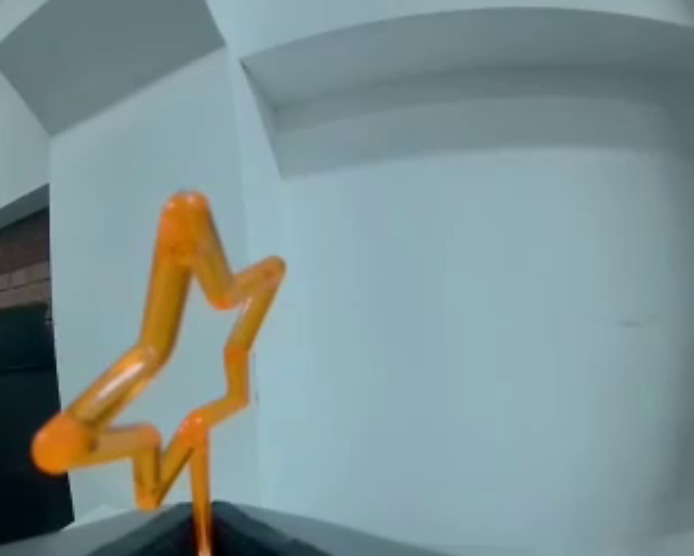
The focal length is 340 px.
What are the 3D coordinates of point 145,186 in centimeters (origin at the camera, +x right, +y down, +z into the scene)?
(-28.3, -14.9, 44.5)

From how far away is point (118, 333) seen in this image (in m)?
0.43

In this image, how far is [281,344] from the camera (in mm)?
498

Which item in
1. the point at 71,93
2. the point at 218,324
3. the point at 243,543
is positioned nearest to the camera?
the point at 243,543

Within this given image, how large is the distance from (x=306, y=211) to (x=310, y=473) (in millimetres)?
458

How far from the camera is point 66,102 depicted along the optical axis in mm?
453

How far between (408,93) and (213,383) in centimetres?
56.7

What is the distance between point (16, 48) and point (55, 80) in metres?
0.09

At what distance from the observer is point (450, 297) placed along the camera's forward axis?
1.849 feet

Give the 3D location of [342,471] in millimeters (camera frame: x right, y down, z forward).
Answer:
(11, 326, 545)

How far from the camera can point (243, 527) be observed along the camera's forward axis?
7.5 centimetres

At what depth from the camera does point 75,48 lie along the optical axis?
0.40 meters

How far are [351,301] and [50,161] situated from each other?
61.9cm

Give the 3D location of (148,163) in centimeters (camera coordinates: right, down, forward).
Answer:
(-28.0, -18.5, 44.9)

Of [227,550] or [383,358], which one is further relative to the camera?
[383,358]

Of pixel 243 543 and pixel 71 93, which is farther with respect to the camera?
pixel 71 93

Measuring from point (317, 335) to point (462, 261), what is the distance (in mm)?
257

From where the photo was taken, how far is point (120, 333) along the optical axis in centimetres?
42.7

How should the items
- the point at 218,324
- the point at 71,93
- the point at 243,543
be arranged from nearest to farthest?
the point at 243,543 < the point at 218,324 < the point at 71,93

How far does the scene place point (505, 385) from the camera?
1.778 feet

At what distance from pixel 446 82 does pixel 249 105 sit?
338mm

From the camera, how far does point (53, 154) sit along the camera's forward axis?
0.48 meters

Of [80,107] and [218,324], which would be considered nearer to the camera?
[218,324]
